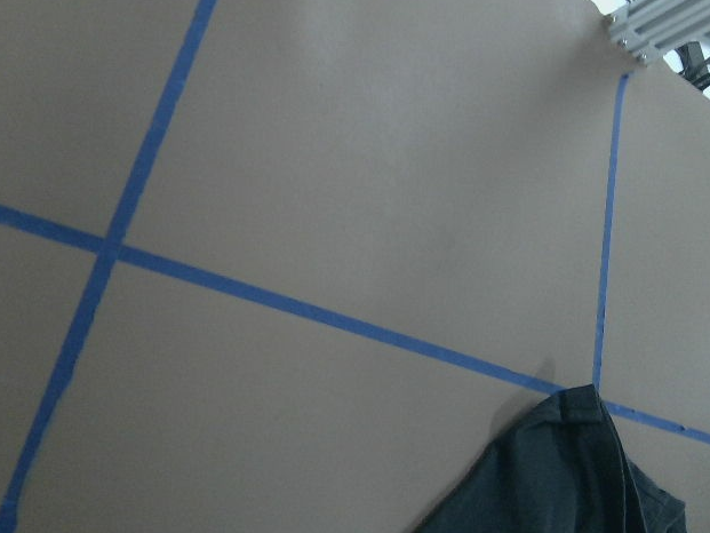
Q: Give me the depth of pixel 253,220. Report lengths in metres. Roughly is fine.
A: 0.34
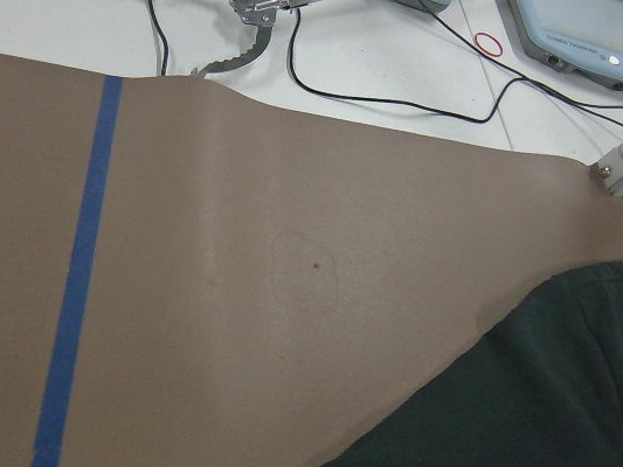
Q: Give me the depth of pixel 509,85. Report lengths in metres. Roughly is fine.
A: 0.66
